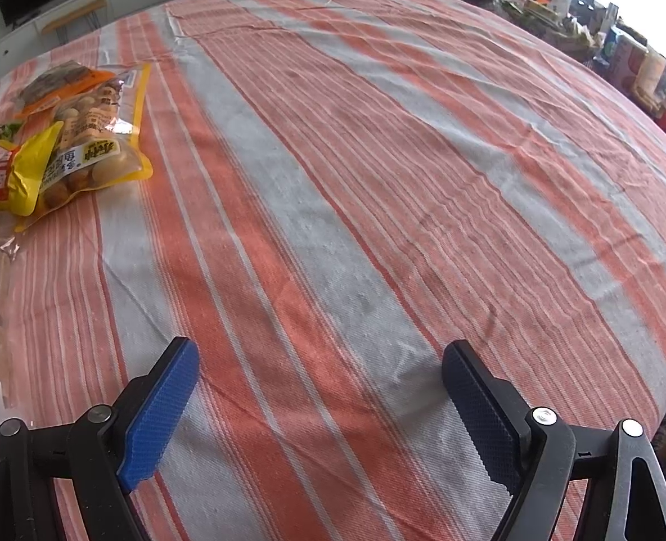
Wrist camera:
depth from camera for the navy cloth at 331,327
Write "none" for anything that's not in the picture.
none
Based on this photo, what's the distance between point 108,269 and point 250,380?
0.084 meters
Which is the far one, point 466,386 or point 362,325?
point 362,325
Give the pixel coordinates of a striped cloth. Write "none" for anything that's not in the picture.
377,170
